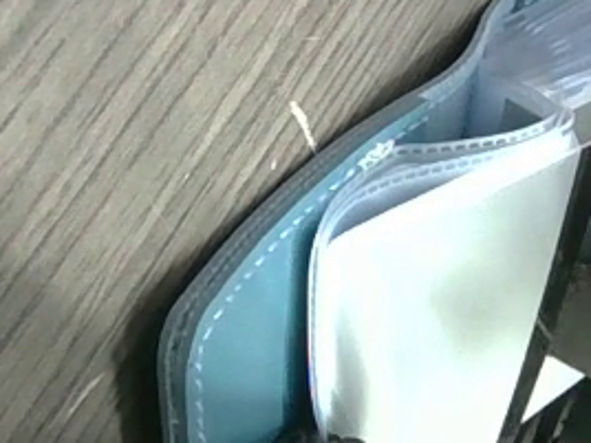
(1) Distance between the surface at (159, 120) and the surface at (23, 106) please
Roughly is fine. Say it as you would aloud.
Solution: two centimetres
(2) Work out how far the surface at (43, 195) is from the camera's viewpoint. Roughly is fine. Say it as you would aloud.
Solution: eight centimetres
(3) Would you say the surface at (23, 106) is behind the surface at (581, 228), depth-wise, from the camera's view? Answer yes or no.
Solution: no
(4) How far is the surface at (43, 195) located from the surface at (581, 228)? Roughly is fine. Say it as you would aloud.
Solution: twelve centimetres
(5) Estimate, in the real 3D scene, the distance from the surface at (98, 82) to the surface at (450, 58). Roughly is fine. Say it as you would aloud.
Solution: eight centimetres
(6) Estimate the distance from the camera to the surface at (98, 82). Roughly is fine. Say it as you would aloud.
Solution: eight centimetres
